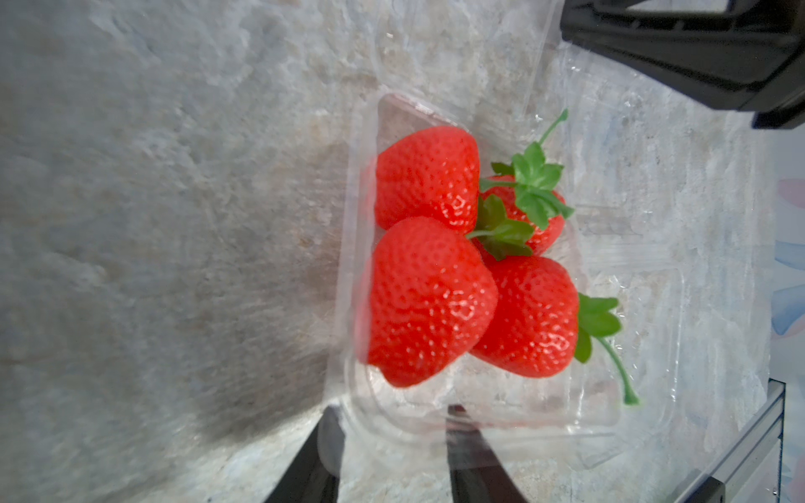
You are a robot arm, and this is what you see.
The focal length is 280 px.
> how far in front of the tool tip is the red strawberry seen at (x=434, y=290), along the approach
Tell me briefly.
0.5 centimetres or so.
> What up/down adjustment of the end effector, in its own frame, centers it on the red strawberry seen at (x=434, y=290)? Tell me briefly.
That's 4.3 centimetres up, gripper frame.
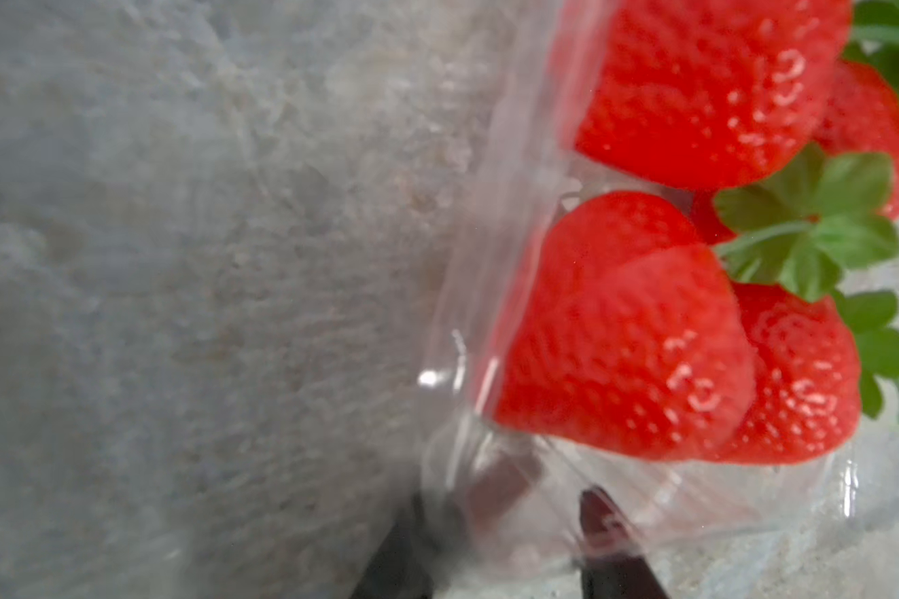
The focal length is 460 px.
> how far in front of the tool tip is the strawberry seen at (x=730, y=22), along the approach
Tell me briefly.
1.4 centimetres or so.
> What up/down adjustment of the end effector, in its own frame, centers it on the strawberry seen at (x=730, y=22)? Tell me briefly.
That's 8.6 centimetres up, gripper frame.
